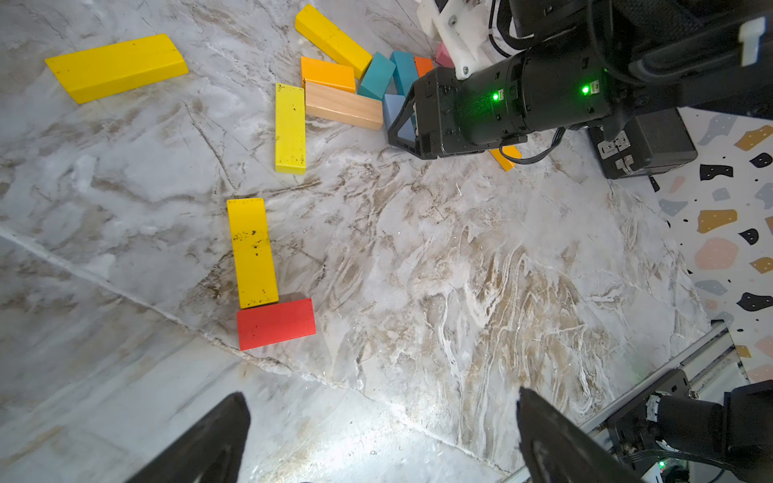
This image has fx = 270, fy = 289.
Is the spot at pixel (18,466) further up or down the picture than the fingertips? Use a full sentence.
In the picture, the spot at pixel (18,466) appears further down.

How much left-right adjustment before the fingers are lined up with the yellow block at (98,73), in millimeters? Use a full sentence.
Compared with the fingertips, the yellow block at (98,73) sits off to the side by 234 mm left.

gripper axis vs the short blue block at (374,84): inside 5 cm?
No

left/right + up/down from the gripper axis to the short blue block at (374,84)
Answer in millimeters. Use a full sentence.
The sideways and vertical offset from the gripper's axis to the short blue block at (374,84) is 8 mm left and 109 mm up.

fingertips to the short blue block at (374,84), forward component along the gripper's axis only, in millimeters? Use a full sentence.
To be level with the short blue block at (374,84), the gripper must still advance 315 mm.

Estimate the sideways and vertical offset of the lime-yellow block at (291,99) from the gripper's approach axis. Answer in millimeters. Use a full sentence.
Aligning the claw with the lime-yellow block at (291,99) in the tool frame takes 94 mm left and 93 mm up.

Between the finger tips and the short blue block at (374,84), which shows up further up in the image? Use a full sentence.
The short blue block at (374,84) is further up in the image.

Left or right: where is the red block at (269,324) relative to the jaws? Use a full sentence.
Relative to the end effector, the red block at (269,324) falls on the left.

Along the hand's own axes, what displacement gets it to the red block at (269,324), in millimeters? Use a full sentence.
In the end effector's own frame, reaching the red block at (269,324) takes a move of 92 mm left, 63 mm down and 111 mm forward.

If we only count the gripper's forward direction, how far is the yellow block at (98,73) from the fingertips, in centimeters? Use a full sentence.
Projected onto the approach axis, the distance from the fingertips to the yellow block at (98,73) comes to 20.1 cm.

